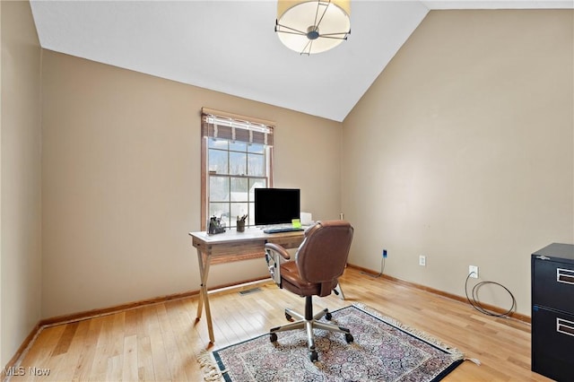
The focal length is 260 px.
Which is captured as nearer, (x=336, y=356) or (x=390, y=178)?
(x=336, y=356)

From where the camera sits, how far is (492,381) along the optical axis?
1573 millimetres

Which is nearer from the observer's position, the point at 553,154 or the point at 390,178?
the point at 553,154

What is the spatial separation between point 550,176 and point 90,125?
4.14 metres

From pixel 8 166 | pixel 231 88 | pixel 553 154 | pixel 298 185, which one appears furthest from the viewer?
pixel 298 185

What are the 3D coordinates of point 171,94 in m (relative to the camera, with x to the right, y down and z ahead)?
(-1.26, -1.06, 2.81)

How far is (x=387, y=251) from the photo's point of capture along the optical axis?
351cm

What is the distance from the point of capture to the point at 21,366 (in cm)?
170

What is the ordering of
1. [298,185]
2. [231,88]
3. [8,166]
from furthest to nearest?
[298,185] > [231,88] > [8,166]

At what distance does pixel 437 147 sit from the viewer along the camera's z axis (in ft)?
9.78

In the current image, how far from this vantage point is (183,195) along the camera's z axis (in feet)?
9.41

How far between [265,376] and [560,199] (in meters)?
2.72

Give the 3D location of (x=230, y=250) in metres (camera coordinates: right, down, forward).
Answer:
(-0.48, 0.51, 2.17)

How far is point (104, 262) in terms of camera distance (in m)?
2.45

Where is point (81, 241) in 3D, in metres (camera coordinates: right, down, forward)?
(-1.89, 0.47, 2.36)

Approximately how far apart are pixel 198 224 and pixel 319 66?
2.42 m

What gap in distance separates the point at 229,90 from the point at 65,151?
1769 mm

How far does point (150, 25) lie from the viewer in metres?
2.30

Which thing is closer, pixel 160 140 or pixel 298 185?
pixel 160 140

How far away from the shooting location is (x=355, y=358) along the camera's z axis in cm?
179

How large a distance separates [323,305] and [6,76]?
3066mm

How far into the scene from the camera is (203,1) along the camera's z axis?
2230 mm

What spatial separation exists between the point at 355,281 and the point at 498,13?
3.29 metres
